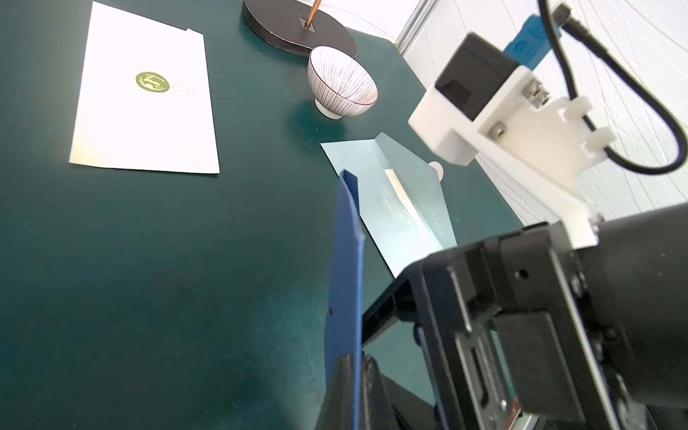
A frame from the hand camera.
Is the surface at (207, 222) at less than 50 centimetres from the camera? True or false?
true
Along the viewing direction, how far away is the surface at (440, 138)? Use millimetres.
118 millimetres
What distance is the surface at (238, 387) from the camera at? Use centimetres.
20.8 centimetres
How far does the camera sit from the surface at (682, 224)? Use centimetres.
7.4 centimetres
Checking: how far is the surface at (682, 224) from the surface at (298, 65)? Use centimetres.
48.5 centimetres
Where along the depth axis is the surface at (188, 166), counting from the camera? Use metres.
0.280 metres
